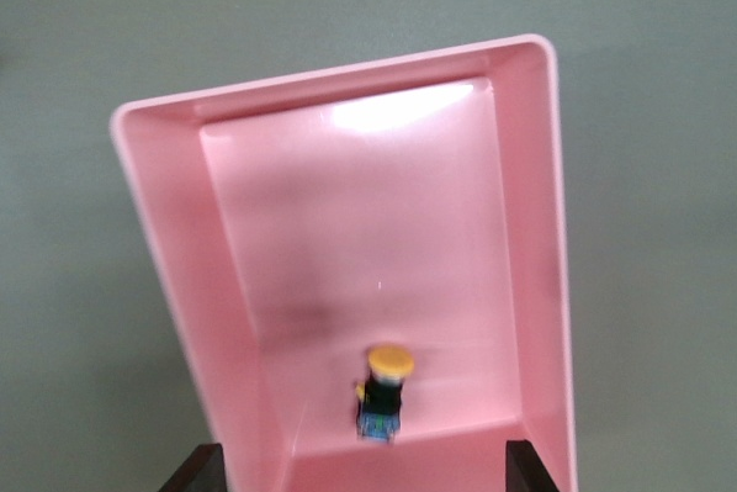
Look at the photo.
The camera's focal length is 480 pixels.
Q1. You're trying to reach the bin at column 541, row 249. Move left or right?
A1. right

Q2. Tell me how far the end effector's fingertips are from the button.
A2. 0.240 m

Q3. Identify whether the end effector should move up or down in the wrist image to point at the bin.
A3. up

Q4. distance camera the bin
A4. 0.323 m

